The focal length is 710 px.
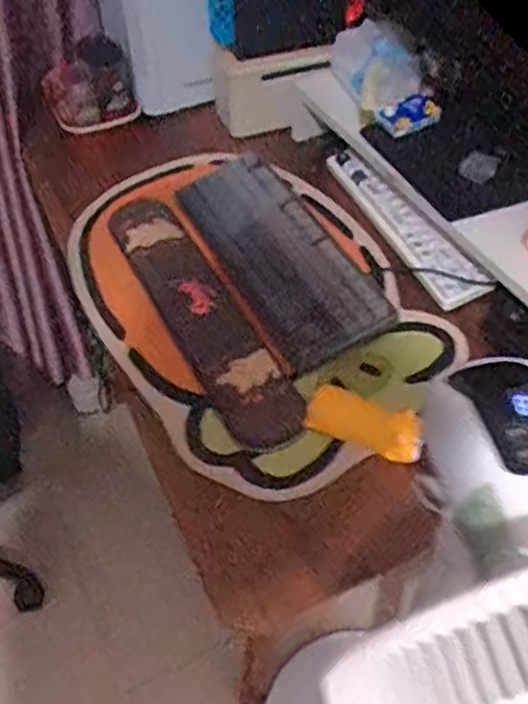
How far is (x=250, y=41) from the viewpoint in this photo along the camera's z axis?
102.0cm

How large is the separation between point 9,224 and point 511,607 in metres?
1.026

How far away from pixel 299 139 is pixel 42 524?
83.5cm

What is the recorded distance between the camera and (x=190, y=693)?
53.58 inches

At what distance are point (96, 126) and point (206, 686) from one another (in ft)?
3.400

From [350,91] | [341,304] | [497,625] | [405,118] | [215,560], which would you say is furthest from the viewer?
[350,91]

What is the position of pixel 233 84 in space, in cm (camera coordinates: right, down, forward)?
(-4.6, -39.9, 105.1)

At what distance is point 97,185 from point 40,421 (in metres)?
0.653

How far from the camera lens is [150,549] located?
136.1 cm

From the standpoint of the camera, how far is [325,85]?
104.3cm

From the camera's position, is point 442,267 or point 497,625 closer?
point 497,625

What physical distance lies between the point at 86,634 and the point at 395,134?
104.8cm

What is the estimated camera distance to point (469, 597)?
13.13 inches

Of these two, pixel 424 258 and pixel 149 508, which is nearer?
pixel 424 258

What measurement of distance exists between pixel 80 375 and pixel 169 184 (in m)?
0.689

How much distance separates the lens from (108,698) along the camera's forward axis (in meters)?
1.344

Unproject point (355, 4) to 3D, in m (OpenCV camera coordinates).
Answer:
(0.128, -0.487, 0.986)

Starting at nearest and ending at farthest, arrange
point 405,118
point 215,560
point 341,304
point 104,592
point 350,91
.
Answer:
point 215,560 < point 341,304 < point 405,118 < point 350,91 < point 104,592

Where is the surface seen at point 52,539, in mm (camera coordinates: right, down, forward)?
(-395, 351, 1331)

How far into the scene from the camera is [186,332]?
2.863 feet

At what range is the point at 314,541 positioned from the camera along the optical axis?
77.1 centimetres

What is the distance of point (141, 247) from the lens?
0.918 meters

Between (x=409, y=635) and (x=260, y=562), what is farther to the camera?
(x=260, y=562)
